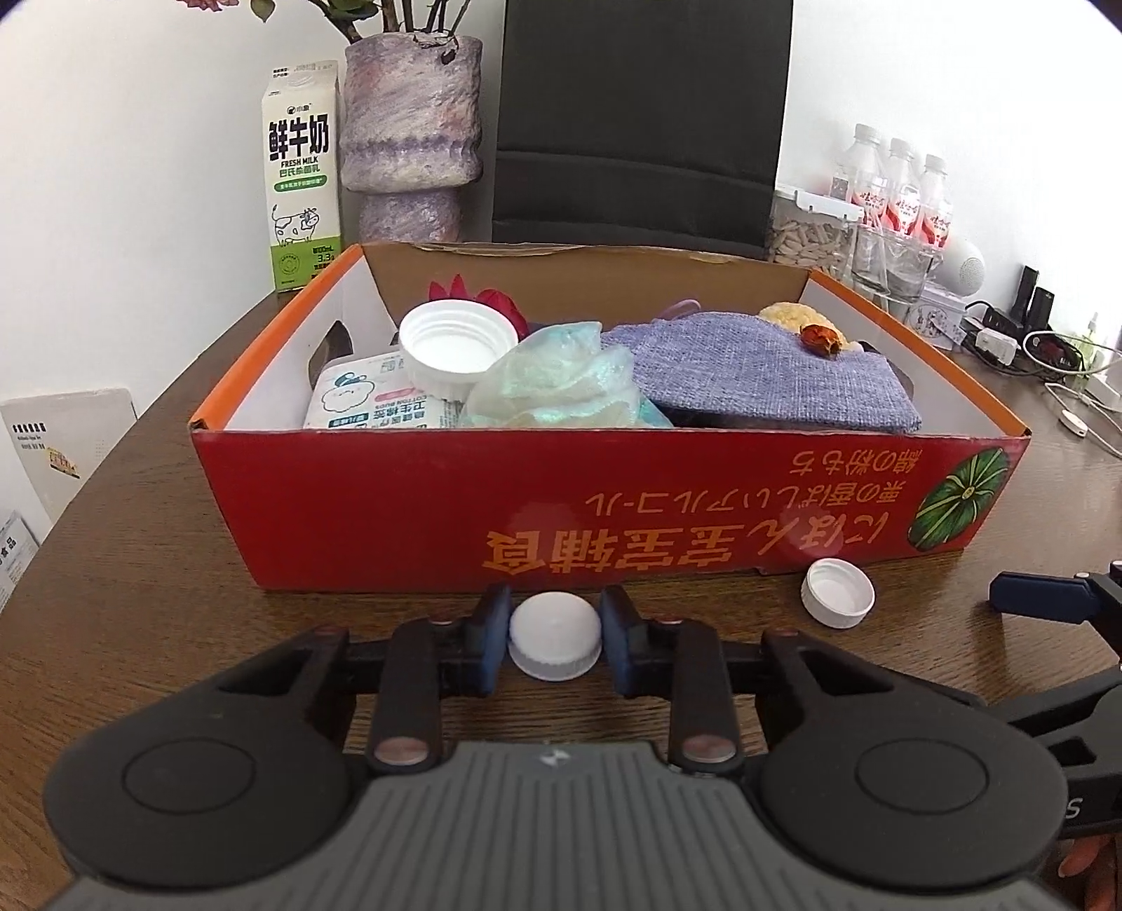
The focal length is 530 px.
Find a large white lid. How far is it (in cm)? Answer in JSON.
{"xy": [455, 344], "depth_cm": 16.9}
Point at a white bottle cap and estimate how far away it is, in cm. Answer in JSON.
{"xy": [555, 634], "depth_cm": 13.9}
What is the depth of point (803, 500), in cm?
16.1
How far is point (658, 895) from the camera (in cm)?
3.6
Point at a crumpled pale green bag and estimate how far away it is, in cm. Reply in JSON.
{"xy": [562, 386], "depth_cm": 14.5}
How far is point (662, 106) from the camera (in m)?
0.36
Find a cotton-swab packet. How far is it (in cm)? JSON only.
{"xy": [371, 403], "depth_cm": 17.4}
